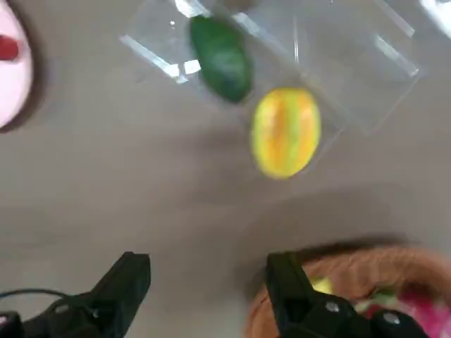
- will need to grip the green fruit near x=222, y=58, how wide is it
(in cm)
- 4.9 cm
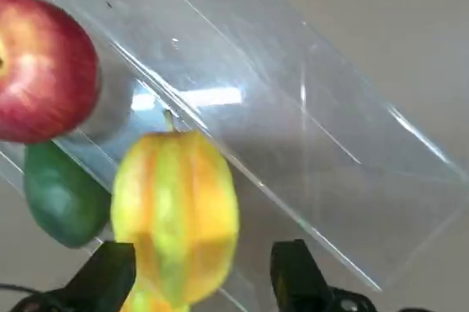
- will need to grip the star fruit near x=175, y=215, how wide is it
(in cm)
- 7.1 cm
